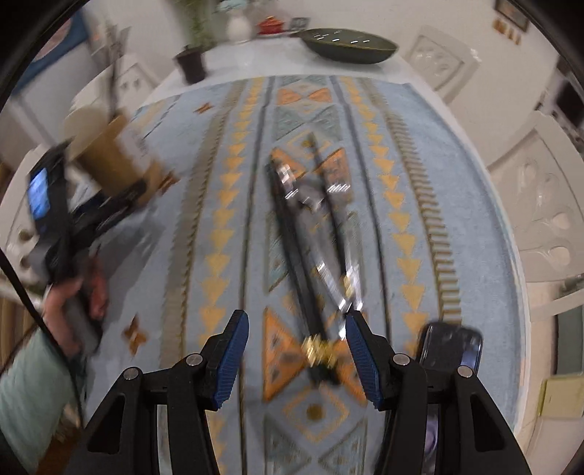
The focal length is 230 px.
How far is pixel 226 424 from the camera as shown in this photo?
15.8 centimetres

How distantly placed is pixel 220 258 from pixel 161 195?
138 millimetres

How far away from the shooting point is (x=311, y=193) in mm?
239

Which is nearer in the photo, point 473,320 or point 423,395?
point 423,395

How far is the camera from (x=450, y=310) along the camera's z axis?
0.600 ft

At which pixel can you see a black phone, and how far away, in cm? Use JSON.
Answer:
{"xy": [449, 351], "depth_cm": 16.1}

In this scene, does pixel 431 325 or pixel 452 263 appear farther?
pixel 452 263

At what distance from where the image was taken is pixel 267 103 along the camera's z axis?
326 millimetres

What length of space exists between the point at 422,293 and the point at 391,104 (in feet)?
1.136

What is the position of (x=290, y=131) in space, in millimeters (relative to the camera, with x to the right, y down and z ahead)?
(-4, -177, 280)

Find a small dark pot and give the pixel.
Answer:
(192, 64)

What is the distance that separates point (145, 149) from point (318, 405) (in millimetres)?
343

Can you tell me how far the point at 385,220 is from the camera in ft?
0.726

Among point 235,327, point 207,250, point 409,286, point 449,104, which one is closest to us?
point 235,327

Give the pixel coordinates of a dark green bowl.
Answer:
(350, 46)

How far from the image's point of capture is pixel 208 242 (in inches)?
8.84

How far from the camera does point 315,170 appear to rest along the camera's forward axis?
0.251 meters

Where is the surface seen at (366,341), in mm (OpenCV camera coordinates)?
(31, 36, 87)

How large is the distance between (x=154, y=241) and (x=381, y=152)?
30.6cm

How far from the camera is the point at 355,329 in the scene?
0.329 ft
